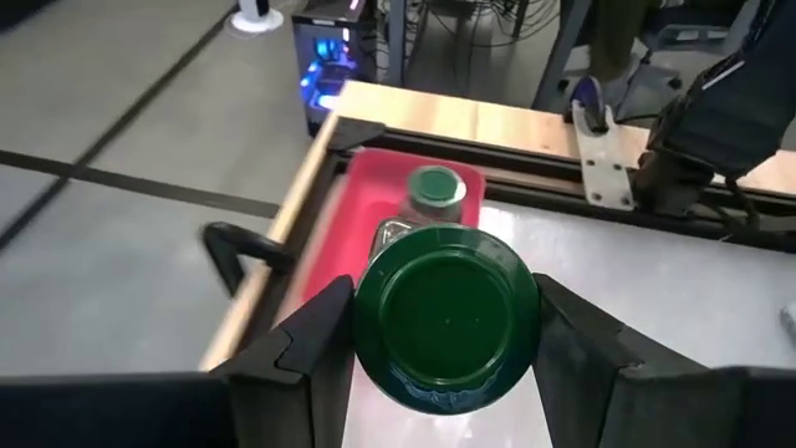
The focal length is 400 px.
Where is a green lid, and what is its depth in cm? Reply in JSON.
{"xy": [445, 300], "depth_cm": 9.3}
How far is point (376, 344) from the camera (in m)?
0.096
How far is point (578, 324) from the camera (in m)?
0.077
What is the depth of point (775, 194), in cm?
46.3
